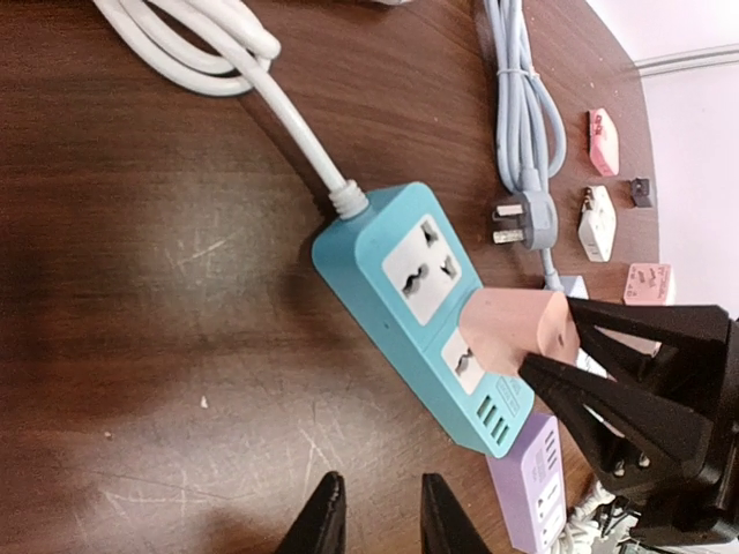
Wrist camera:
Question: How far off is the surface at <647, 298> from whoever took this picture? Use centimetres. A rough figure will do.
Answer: 40 centimetres.

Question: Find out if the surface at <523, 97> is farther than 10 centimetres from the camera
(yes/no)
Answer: Yes.

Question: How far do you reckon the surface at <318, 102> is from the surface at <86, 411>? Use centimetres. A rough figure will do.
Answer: 15 centimetres.

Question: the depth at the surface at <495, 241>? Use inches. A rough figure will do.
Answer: 9 inches.

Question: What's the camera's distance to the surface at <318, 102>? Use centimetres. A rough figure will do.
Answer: 16 centimetres.

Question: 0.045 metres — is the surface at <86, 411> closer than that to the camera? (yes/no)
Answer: No.

